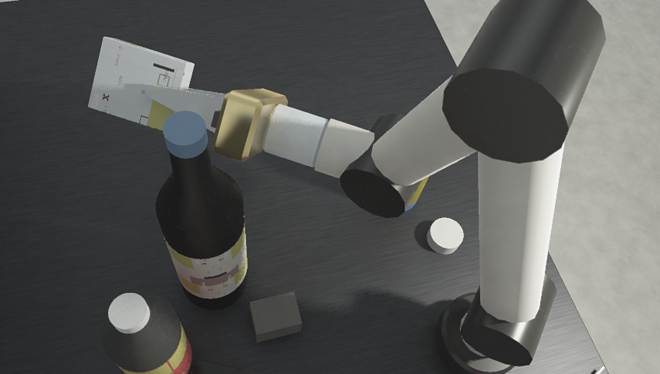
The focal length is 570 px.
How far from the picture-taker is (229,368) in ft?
2.005

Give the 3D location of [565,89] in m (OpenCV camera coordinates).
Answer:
(0.122, -0.050, 0.296)

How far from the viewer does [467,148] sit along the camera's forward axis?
0.402m

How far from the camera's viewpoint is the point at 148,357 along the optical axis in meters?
0.489

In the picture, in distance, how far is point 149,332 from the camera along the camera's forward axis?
47.9 cm

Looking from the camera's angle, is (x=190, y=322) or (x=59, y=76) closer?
(x=190, y=322)

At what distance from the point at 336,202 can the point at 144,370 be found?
319 millimetres

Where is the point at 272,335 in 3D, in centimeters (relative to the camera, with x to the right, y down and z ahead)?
(-6.3, 16.2, 62.8)

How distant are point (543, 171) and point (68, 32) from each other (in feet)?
2.367

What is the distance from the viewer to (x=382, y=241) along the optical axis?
0.713 meters

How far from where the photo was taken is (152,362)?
494 millimetres

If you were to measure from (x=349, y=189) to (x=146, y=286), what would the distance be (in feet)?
0.874

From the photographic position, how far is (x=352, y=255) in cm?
69.9

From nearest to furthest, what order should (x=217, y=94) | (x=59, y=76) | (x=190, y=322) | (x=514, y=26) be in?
1. (x=514, y=26)
2. (x=217, y=94)
3. (x=190, y=322)
4. (x=59, y=76)

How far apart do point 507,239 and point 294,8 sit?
0.595 meters

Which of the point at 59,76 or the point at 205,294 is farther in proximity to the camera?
the point at 59,76

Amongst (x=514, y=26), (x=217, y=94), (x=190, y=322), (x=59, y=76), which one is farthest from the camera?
(x=59, y=76)

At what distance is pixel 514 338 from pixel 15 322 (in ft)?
1.701

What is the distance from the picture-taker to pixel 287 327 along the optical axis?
61.8cm

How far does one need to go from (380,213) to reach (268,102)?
157 mm

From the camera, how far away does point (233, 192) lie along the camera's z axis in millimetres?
496

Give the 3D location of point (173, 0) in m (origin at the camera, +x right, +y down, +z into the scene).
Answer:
(-0.240, -0.285, 0.878)

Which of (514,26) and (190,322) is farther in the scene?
(190,322)
